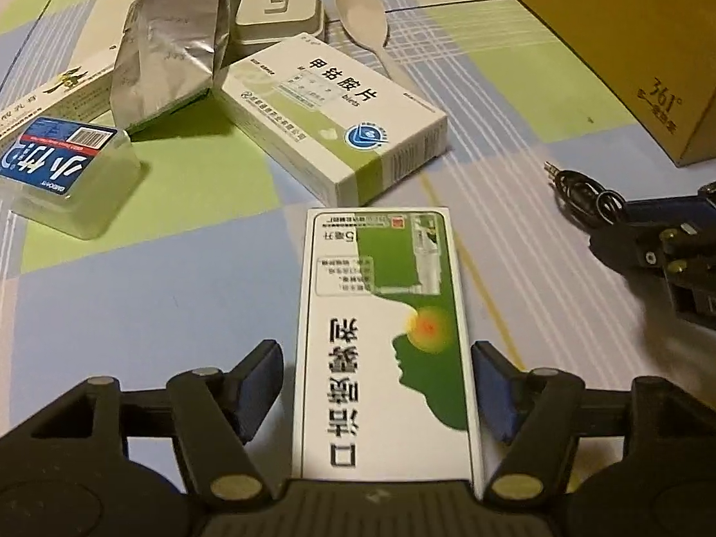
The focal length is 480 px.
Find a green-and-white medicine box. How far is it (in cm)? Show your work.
Position in the image: (387, 333)
Edge pixels: (298, 348), (469, 348)
Span in pixels = 469 - 298 = 171 px
Actual span ≈ 5.3 cm
Distance from the camera = focal length × actual span / span in pixels = 480 × 5.3 / 171 = 14.9 cm
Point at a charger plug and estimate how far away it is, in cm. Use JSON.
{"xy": [278, 14], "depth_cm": 29.5}
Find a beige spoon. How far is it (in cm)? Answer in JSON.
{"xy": [365, 17], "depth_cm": 32.2}
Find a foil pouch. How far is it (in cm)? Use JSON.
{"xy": [175, 49], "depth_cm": 24.8}
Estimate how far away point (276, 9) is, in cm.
29.5
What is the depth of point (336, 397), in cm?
13.7
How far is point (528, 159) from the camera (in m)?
0.249
